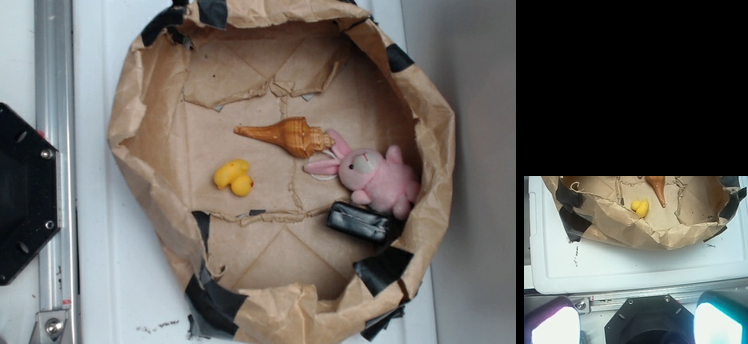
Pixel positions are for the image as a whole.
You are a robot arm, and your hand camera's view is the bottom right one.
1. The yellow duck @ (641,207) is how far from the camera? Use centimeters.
Maybe 26.8 centimeters.
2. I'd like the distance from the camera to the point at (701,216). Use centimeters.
Approximately 28.2 centimeters.
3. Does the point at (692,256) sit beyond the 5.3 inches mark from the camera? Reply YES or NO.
YES
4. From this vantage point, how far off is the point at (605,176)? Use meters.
Maybe 0.282 meters.
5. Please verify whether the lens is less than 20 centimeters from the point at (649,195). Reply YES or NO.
NO
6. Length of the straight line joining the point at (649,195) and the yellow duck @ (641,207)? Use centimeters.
Straight line: 3.8 centimeters.
